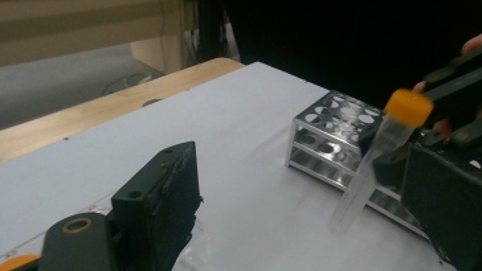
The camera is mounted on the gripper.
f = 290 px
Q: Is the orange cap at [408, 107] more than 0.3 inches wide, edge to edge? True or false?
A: true
